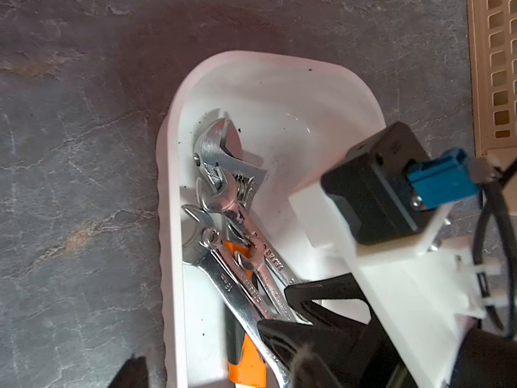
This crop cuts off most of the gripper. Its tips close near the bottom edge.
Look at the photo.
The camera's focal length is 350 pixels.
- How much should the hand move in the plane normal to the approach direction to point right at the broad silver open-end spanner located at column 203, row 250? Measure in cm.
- Move 1.2 centimetres left and 5.9 centimetres down.
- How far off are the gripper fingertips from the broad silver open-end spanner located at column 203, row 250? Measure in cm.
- 13.8 centimetres away.
